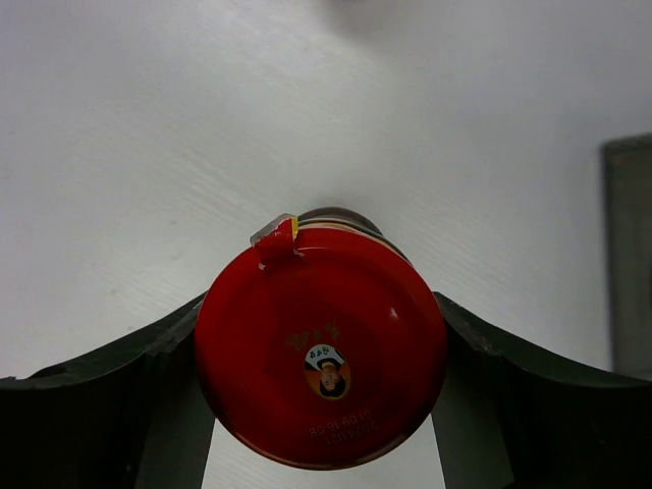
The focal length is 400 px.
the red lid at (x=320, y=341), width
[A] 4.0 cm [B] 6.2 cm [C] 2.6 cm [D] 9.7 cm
B
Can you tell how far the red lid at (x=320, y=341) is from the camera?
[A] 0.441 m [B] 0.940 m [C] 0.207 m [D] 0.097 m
D
